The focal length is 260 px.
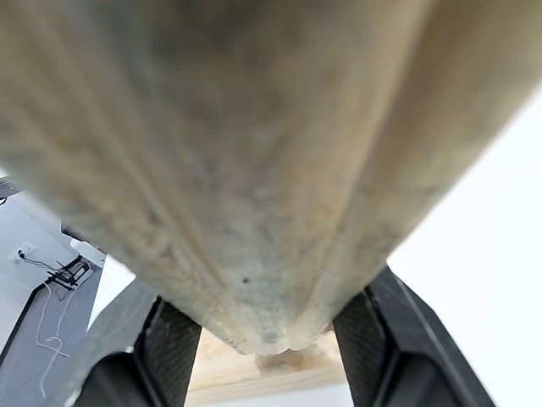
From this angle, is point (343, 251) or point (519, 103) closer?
point (519, 103)

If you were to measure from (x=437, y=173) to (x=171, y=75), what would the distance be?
0.04m

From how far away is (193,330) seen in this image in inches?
2.93

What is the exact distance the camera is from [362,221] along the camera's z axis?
49 millimetres

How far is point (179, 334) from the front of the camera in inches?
2.66

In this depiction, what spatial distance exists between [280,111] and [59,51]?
0.094 ft

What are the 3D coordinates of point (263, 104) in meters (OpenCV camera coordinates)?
(-0.001, -0.015, 0.035)

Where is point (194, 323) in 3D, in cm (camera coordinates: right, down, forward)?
(-2.2, 3.0, 7.4)

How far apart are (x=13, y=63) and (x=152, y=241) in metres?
0.03

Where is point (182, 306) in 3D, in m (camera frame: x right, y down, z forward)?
(-0.022, 0.023, 0.066)

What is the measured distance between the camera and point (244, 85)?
3.3 centimetres

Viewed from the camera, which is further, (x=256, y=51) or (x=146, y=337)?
(x=146, y=337)

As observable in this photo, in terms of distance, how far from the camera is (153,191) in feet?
0.14

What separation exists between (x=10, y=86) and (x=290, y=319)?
0.07m

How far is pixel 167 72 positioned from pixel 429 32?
33 millimetres

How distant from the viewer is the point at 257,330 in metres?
0.08

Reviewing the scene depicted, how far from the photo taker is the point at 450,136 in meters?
0.04

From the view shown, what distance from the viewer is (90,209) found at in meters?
0.04

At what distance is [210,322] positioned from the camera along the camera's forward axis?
2.84 inches

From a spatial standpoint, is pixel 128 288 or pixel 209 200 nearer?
pixel 209 200
